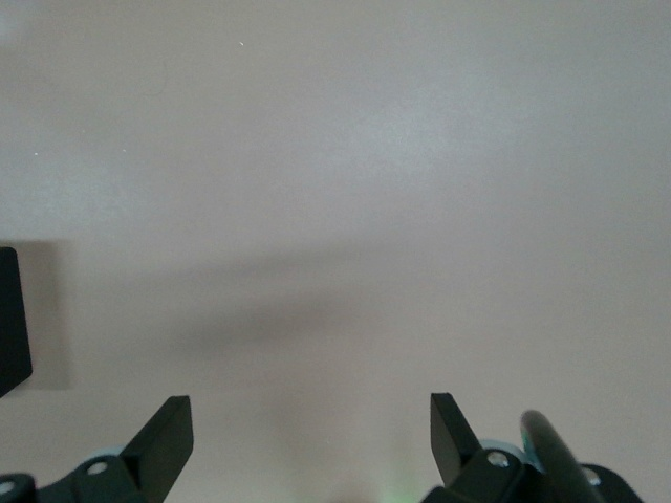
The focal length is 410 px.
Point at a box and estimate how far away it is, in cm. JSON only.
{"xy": [8, 315], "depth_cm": 62.0}
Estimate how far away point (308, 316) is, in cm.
64.6
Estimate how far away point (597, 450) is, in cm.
66.2
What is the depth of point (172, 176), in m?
0.618
